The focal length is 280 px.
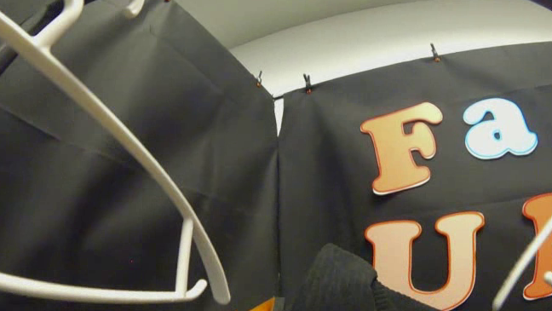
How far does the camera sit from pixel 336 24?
1315mm

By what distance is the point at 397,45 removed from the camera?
103.9 cm

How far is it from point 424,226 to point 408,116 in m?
0.41

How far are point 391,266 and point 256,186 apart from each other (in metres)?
0.49

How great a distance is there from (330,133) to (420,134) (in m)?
0.32

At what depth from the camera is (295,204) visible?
0.87 metres

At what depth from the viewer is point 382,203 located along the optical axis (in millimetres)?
729

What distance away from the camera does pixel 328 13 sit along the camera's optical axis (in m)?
1.42

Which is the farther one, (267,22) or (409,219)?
(267,22)

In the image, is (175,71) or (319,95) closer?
(175,71)

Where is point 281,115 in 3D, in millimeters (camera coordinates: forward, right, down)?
(1148, 23, -194)

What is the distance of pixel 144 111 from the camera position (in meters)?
0.58

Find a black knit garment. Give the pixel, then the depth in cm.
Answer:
[343,291], 10.1 cm

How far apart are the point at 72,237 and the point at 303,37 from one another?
57.38 inches

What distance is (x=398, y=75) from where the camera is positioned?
916 mm

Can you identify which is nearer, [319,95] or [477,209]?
[477,209]

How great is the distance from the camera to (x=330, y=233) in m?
0.77

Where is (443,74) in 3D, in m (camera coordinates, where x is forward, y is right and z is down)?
(0.805, 0.591, -0.341)
